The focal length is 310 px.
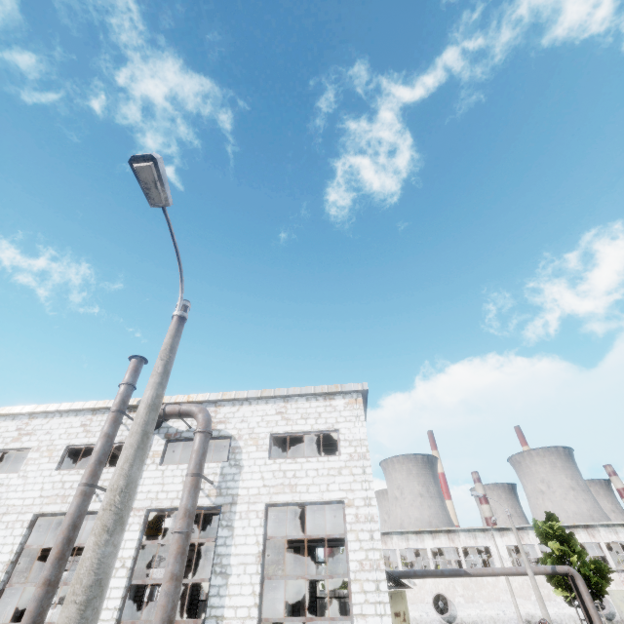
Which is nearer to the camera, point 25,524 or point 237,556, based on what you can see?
point 237,556

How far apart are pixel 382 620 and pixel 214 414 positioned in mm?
9091

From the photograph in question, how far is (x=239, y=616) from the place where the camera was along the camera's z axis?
31.1ft

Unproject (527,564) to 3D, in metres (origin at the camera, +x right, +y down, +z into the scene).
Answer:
(16.02, 18.69, 23.14)

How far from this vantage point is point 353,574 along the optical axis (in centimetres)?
984

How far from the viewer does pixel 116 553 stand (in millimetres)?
3668

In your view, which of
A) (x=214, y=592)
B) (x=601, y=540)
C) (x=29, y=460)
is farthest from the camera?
(x=601, y=540)

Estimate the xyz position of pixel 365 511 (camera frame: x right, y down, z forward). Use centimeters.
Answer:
(186, 697, 1091)

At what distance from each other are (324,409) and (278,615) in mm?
62318

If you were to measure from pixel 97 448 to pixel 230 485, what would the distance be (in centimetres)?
538

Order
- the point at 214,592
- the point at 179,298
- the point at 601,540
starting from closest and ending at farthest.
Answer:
the point at 179,298
the point at 214,592
the point at 601,540

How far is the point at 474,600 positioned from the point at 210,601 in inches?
1777

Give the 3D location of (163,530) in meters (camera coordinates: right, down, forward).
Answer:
(-12.38, 18.23, 25.98)

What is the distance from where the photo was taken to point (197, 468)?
11.3 meters

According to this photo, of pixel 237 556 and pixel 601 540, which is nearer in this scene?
pixel 237 556

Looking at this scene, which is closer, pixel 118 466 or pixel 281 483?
pixel 118 466

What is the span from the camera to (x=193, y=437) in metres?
13.3

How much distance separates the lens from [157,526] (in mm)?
25672

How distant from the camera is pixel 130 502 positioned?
13.1 ft

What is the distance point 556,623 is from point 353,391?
4789cm

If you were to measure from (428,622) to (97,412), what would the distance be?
1830 inches

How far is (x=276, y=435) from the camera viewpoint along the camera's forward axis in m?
13.1

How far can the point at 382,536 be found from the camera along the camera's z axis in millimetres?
43281
